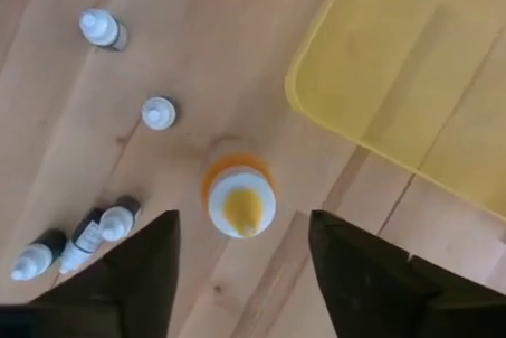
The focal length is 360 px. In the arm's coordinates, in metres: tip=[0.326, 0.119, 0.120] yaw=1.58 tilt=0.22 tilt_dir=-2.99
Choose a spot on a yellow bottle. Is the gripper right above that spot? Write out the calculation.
Yellow bottle: at (238, 185)
Spot straight below the gripper: (247, 205)
Gap right in the picture ≈ -0.004 m
Gap up in the picture ≈ 0.007 m
Picture right, in the arm's axes = (cos(yaw), sin(yaw)) = (cos(1.58), sin(1.58)) = (-0.009, 1.000)
Picture up, in the arm's axes = (-sin(yaw), cos(yaw)) = (-1.000, -0.009)
Move = gap right · picture right + gap up · picture up = -0.004 · (-0.009, 1.000) + 0.007 · (-1.000, -0.009) = (-0.007, -0.004) m
New position = tip + move = (0.326, 0.119) + (-0.007, -0.004) = (0.319, 0.115) m
Length of the move = √((-0.007)² + (-0.004)²) = 0.008 m
Lined up (within 0.02 m)? 0.008 < 0.02, so yes
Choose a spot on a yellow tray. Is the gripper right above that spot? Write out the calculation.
Yellow tray: at (432, 74)
Spot straight below the gripper: (247, 205)
Gap right in the picture ≈ 0.122 m
Gap up in the picture ≈ 0.060 m
Picture right, in the arm's axes = (cos(yaw), sin(yaw)) = (cos(1.58), sin(1.58)) = (-0.009, 1.000)
Picture up, in the arm's axes = (-sin(yaw), cos(yaw)) = (-1.000, -0.009)
Move = gap right · picture right + gap up · picture up = 0.122 · (-0.009, 1.000) + 0.060 · (-1.000, -0.009) = (-0.061, 0.121) m
New position = tip + move = (0.326, 0.119) + (-0.061, 0.121) = (0.265, 0.240) m
Length of the move = √((-0.061)² + 0.121²) = 0.136 m
Lined up (within 0.02 m)? 0.136 ≥ 0.02, so no
